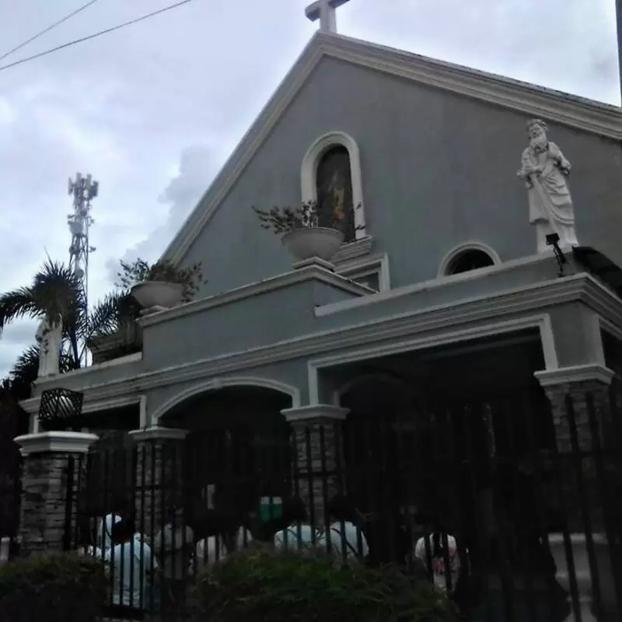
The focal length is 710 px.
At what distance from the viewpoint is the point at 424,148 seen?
13.3 m

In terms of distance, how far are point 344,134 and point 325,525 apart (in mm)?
10851

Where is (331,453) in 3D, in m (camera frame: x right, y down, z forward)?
(0.24, 1.64, 8.12)

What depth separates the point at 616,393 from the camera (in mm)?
4547

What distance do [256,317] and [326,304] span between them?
3.61ft

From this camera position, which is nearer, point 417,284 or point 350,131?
point 417,284

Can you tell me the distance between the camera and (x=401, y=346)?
8.94 m

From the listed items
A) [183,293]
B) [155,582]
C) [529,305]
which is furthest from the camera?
[183,293]

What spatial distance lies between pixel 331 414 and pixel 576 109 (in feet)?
21.5

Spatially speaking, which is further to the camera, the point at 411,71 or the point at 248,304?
the point at 411,71

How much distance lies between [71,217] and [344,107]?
17.8m

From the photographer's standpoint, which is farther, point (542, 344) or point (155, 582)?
point (542, 344)

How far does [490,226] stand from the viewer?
478 inches

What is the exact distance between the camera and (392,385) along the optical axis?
1107cm

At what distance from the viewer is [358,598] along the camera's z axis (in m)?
3.59

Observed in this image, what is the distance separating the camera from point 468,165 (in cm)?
1267

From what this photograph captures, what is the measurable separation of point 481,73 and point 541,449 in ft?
31.6

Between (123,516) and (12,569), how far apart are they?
40.4 inches

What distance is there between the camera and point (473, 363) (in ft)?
35.8

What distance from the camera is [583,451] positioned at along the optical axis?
4.36 metres

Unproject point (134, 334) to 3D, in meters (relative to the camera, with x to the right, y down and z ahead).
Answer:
(-3.99, 0.54, 16.05)

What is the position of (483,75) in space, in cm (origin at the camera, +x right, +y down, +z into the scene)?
(307, -417, 1255)

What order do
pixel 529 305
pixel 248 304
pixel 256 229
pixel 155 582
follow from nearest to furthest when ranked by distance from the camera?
pixel 155 582 < pixel 529 305 < pixel 248 304 < pixel 256 229
